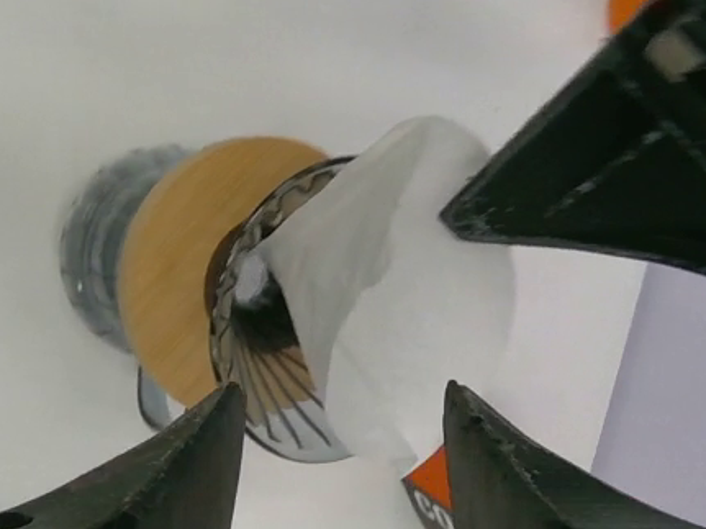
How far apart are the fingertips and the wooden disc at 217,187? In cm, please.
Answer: Around 13.3 centimeters
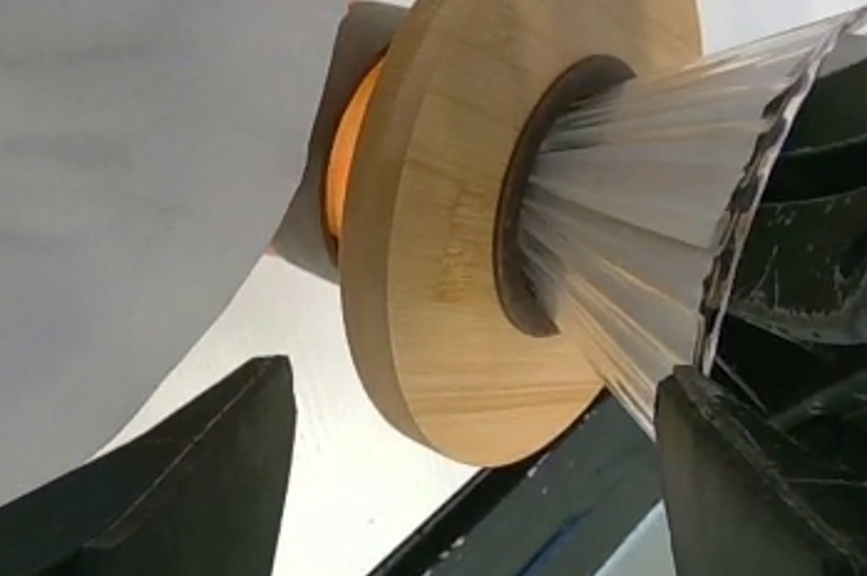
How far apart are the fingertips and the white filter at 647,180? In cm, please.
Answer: Around 4.8 centimeters
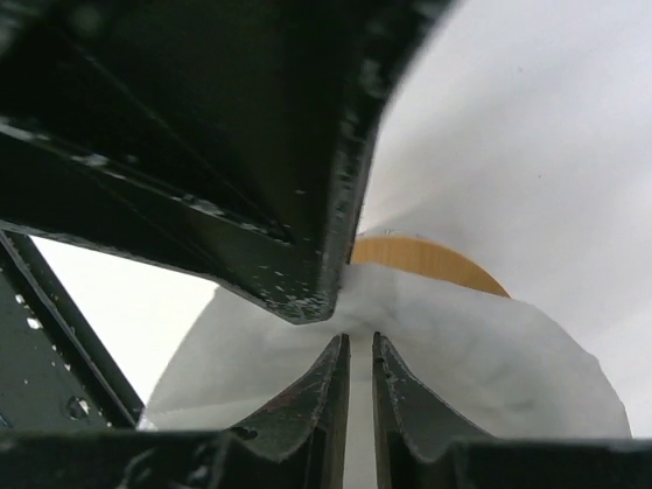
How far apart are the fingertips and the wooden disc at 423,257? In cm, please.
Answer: Around 4.4 centimeters
